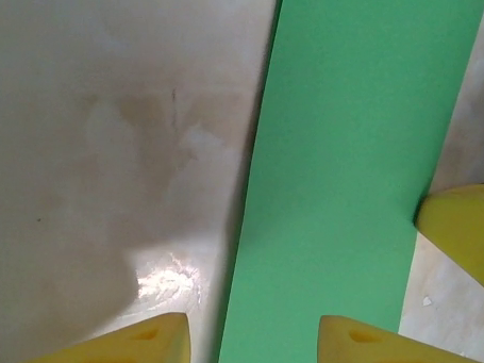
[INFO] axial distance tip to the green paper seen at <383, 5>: 6.6 centimetres.
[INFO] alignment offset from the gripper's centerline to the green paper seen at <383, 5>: Right 3.8 centimetres and up 6.5 centimetres.
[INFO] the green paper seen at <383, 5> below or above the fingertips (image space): Above.
